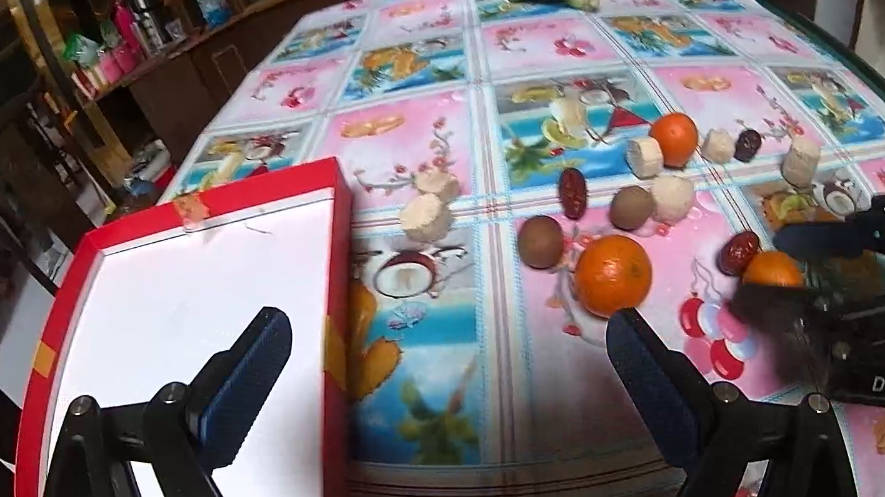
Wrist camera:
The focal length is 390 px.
Prompt: The brown fruit at pixel (541, 240) less wide than 0.01 meters?
Response: No

Prompt: The brown fruit at pixel (541, 240) and the red-rimmed white tray at pixel (152, 296): which is further from the camera?
Response: The red-rimmed white tray

